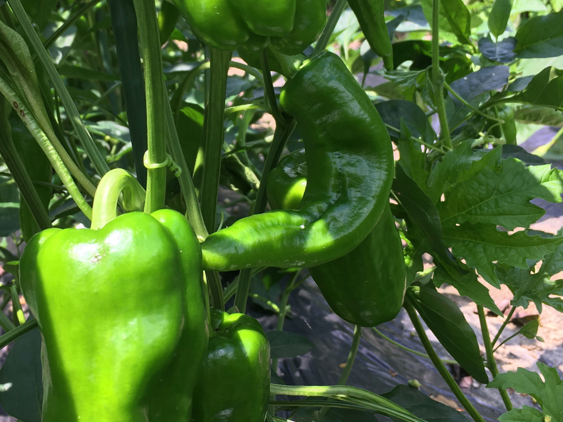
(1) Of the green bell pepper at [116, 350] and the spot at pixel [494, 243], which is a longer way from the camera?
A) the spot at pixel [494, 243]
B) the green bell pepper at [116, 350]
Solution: A
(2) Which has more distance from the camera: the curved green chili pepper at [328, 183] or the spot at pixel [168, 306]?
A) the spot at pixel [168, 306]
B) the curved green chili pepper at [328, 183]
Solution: B
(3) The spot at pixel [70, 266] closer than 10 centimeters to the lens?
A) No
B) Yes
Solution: A
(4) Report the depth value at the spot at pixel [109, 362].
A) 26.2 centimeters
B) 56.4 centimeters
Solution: A
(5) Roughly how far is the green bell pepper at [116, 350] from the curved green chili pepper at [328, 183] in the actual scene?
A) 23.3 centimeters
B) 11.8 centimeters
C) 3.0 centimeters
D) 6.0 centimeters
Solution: B
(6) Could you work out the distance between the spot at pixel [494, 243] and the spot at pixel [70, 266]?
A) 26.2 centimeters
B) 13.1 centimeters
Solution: A
